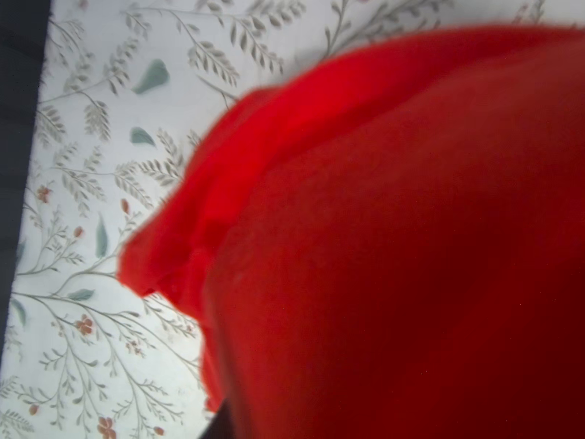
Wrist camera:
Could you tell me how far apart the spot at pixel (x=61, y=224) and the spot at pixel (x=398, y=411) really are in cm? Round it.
26
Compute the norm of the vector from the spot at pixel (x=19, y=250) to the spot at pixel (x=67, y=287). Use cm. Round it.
6
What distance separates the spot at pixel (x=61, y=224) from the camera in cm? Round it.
20
